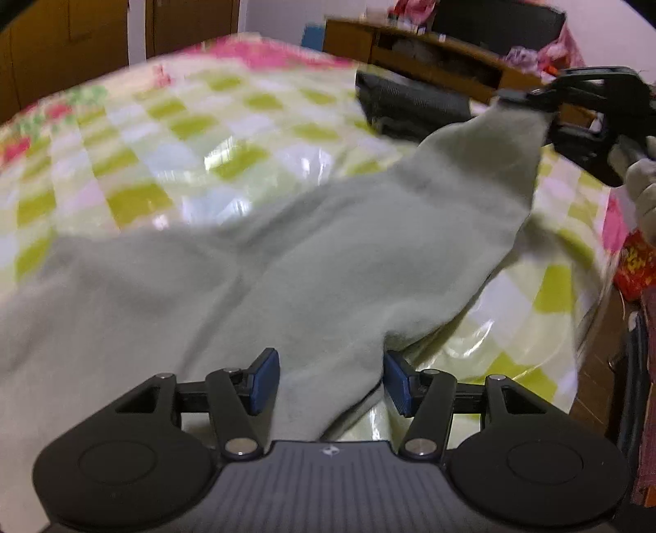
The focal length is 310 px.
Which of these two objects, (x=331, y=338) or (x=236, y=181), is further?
(x=236, y=181)

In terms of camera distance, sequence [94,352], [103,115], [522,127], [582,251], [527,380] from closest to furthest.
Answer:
[94,352]
[527,380]
[522,127]
[582,251]
[103,115]

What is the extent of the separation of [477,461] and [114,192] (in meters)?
0.33

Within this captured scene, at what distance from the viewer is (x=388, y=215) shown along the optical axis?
8.55 inches

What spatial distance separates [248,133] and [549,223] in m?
0.37

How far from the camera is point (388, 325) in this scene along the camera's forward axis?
16.1 cm

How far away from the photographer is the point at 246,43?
0.90m

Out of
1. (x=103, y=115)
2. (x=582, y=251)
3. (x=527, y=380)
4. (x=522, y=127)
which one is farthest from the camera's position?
(x=103, y=115)

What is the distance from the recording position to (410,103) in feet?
1.17

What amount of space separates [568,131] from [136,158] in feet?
1.46

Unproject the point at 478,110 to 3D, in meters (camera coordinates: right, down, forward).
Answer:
(0.334, -0.387, 0.543)

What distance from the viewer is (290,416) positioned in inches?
5.27

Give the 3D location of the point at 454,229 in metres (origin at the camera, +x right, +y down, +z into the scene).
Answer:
(0.094, -0.040, 0.212)

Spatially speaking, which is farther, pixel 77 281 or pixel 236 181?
pixel 236 181

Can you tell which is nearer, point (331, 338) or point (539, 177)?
point (331, 338)

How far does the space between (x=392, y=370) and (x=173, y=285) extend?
0.13 metres

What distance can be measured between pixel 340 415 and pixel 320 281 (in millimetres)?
75

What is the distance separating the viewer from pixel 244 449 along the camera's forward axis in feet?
0.19

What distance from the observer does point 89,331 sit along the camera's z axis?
137 millimetres

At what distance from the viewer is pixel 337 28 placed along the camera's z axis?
116.6 cm

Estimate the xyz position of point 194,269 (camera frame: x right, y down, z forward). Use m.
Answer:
(-0.084, -0.008, 0.177)

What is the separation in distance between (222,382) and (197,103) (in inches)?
17.29

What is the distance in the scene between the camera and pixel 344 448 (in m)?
0.06
